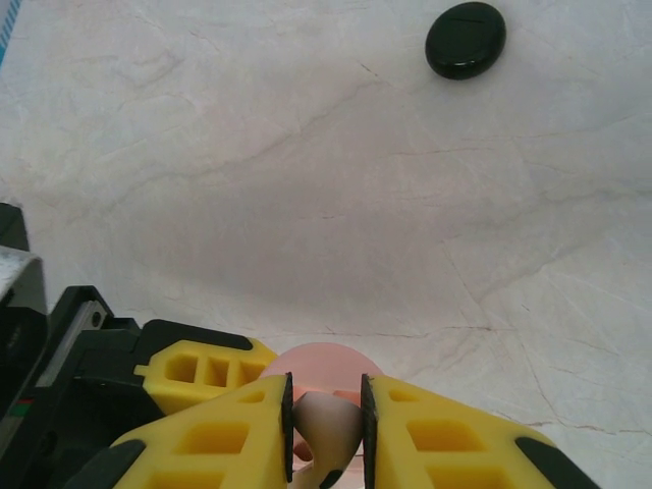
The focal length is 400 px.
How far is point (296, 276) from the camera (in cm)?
28.7
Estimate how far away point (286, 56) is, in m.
0.329
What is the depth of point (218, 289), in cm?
31.2
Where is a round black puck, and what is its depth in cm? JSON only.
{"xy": [466, 39], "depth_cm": 24.8}
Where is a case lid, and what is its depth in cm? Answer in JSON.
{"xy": [324, 365], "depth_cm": 12.7}
